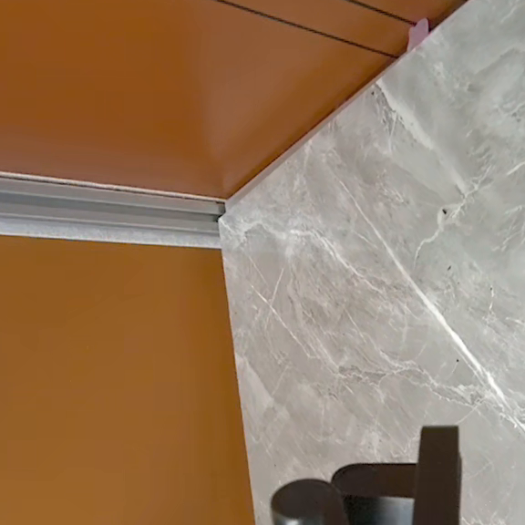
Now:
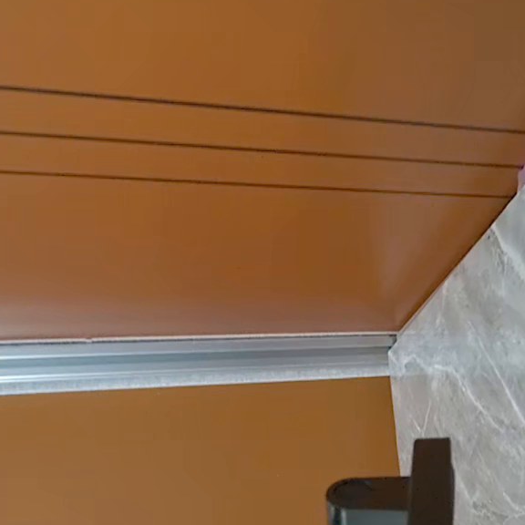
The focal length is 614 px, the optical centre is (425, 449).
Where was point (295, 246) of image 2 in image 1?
[148, 64]
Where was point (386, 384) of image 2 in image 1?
[214, 255]
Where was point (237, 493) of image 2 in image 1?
[35, 365]
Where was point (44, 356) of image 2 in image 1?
out of view
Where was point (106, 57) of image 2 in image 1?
out of view
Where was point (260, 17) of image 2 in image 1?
out of view
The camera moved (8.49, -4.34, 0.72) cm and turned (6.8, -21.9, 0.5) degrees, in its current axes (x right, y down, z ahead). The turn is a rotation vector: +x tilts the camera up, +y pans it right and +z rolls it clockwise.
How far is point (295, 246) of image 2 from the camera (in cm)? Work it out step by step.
Same point in image 1: (148, 64)
Lens distortion: small, but non-square pixels can throw off triangulation
Estimated depth ~ 47.9 cm
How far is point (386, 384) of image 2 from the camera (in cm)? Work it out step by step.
Same point in image 1: (214, 255)
Lens distortion: small, but non-square pixels can throw off triangulation
Estimated depth ~ 76.1 cm
